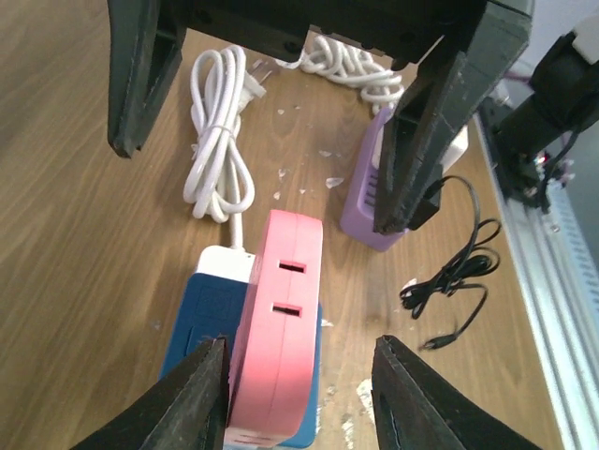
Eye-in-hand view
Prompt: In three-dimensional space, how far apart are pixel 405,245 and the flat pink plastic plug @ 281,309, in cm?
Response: 25.9 centimeters

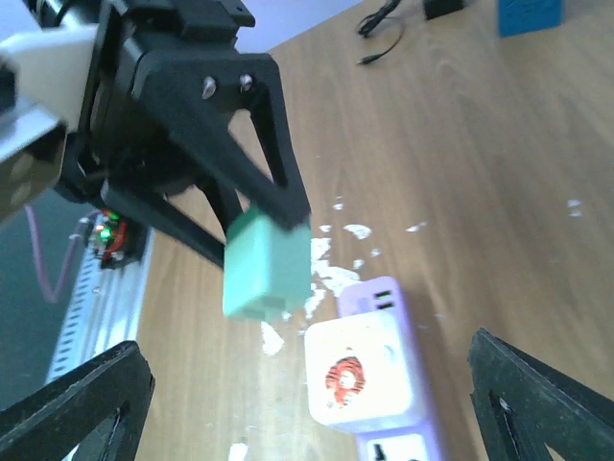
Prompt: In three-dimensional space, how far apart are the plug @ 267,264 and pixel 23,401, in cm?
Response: 9.1 centimeters

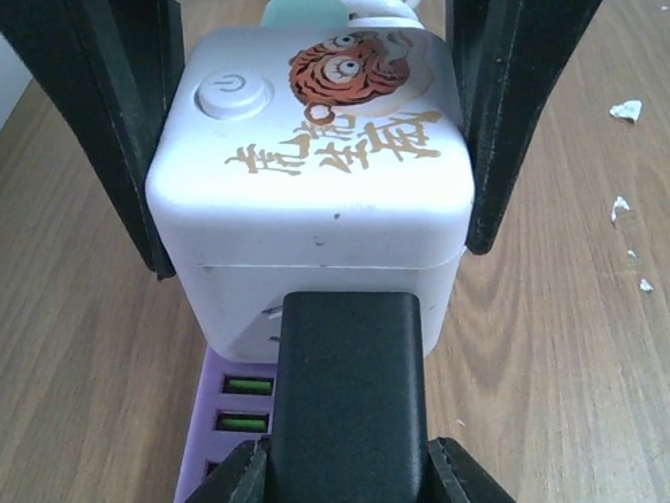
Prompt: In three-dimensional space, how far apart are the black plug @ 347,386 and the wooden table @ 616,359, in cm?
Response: 11.7 centimeters

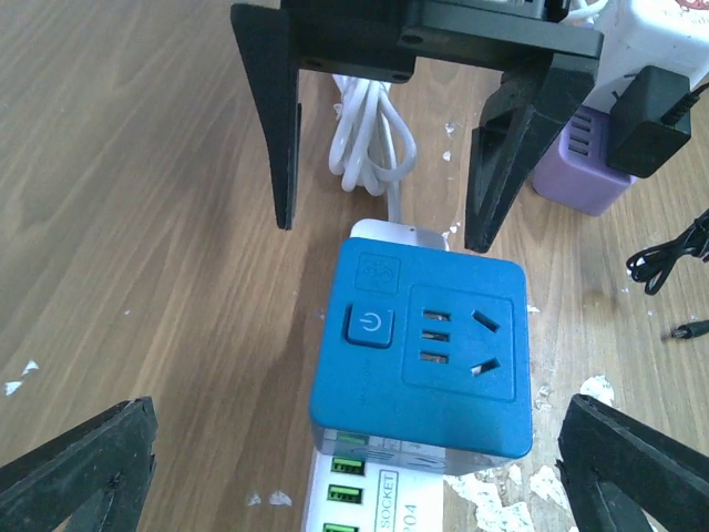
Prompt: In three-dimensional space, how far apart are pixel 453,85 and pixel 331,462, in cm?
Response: 27.2 centimeters

